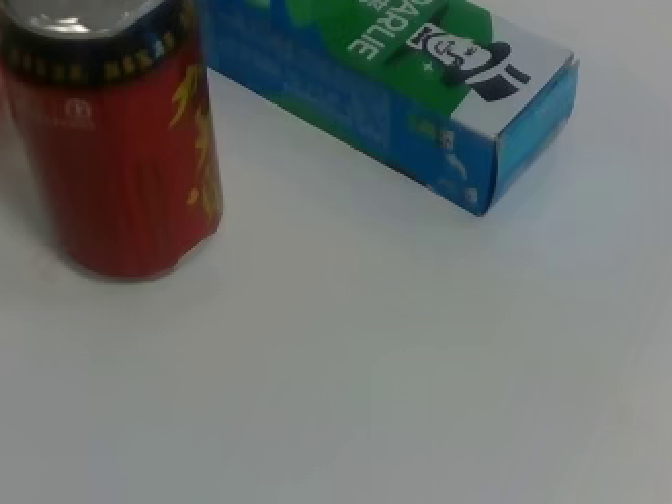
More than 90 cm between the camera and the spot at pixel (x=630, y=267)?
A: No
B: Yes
A

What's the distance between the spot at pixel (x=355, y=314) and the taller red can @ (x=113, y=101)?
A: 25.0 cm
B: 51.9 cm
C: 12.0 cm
C

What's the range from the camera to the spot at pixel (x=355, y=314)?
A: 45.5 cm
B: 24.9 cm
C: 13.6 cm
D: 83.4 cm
A

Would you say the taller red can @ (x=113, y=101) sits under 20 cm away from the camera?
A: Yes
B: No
B

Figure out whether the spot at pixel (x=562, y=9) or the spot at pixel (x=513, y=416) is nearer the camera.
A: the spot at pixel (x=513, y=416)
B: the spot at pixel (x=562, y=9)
A

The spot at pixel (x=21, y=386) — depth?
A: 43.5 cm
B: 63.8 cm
A

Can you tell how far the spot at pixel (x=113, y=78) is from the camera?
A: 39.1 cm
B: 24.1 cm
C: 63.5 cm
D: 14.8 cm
A

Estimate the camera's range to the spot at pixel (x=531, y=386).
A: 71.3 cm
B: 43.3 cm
B

